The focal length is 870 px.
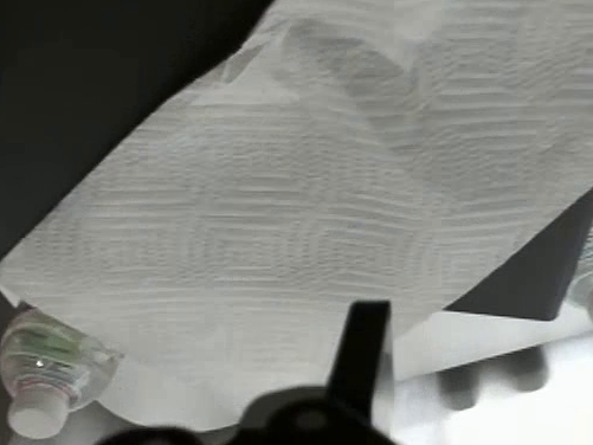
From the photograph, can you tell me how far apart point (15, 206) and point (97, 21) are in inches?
3.92

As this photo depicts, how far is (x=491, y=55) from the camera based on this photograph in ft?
1.087

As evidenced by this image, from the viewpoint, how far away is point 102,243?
403 millimetres

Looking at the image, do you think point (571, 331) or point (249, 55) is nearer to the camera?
point (249, 55)

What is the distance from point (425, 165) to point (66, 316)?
0.186 m

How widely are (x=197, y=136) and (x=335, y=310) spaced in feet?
0.364

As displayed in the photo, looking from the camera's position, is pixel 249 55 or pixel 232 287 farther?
pixel 232 287

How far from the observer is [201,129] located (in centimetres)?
36.2

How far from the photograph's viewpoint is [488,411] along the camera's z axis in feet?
2.433

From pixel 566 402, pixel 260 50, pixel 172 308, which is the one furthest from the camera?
pixel 566 402

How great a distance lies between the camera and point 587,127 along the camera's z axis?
1.141 feet

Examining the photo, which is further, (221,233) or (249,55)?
(221,233)

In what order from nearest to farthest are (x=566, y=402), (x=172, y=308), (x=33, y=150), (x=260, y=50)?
(x=260, y=50) → (x=33, y=150) → (x=172, y=308) → (x=566, y=402)

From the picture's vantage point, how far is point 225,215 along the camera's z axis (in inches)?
15.31

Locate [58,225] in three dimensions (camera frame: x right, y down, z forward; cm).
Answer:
(-9.9, 0.1, 39.8)

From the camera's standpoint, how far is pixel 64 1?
33.3 cm

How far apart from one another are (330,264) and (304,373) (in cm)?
7.7

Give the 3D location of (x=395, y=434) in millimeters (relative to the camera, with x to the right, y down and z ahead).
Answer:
(88, 188, 764)

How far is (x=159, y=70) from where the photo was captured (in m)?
0.348

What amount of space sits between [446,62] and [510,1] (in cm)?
3.4

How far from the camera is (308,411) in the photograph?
117mm

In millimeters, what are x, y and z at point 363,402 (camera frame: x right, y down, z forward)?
(10, 26, 124)

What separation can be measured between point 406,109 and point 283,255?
0.314 ft
